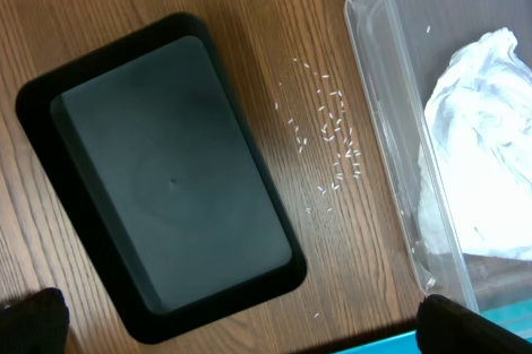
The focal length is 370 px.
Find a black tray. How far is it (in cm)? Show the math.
Position in the image: (131, 118)
Endpoints: (101, 47), (221, 317)
Size in pixels = √((221 - 101)² + (317 - 47)²) = 295 px
Real size ≈ 28.7 cm
Distance from the camera = focal length × real size / size in pixels = 370 × 28.7 / 295 = 36.0 cm
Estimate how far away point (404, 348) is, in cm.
39.6
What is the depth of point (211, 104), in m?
0.360
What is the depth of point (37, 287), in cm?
39.5
